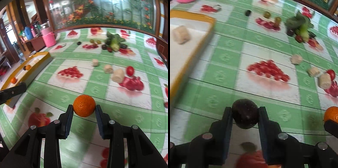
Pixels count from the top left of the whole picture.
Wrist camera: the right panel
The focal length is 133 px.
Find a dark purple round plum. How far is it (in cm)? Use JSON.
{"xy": [244, 116], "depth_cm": 10.8}
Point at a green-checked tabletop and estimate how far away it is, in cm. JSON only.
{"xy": [225, 57], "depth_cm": 26.2}
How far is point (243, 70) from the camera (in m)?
0.254
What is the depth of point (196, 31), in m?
0.288
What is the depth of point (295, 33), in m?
0.411
